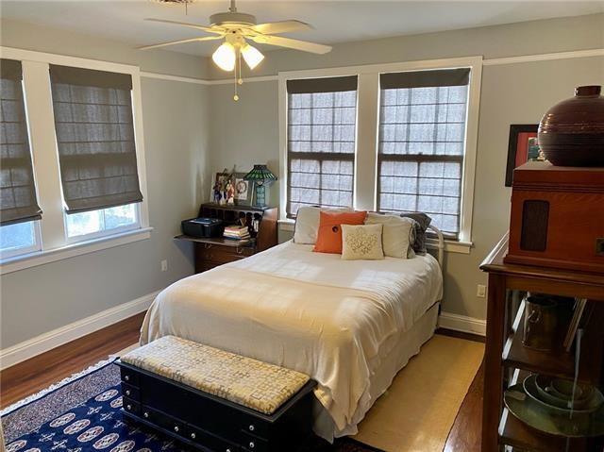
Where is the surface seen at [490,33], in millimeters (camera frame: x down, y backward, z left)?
(-1516, -3594, -1482)

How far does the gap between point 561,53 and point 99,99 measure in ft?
12.2

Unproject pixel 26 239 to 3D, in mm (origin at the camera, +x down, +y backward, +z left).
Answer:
(103, -3555, 2142)

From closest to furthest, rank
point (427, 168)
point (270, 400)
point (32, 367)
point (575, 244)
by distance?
point (575, 244), point (270, 400), point (32, 367), point (427, 168)

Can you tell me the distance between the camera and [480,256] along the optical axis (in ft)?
12.8

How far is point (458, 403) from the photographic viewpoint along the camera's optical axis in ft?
9.73

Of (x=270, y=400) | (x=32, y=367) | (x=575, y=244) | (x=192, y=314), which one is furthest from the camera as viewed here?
(x=32, y=367)

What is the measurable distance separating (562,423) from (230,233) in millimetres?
3730

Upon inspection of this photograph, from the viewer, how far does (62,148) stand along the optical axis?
370 centimetres

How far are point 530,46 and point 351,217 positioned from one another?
1.90 meters

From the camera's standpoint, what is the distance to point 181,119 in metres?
4.77

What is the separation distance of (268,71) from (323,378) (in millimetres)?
3270

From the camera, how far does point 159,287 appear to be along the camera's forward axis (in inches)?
187

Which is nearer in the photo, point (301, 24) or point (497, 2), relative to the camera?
point (301, 24)

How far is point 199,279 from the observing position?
3.10 m

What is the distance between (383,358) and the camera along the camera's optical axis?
9.37 ft

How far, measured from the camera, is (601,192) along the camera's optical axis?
1.09 meters

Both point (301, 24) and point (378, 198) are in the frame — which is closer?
point (301, 24)

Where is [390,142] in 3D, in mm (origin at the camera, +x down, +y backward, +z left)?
(-765, -4160, -804)

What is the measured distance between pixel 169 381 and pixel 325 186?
2.61 meters

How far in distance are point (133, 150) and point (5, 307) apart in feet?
5.61

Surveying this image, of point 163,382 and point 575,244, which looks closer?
point 575,244

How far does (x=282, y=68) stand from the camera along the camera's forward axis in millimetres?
4539
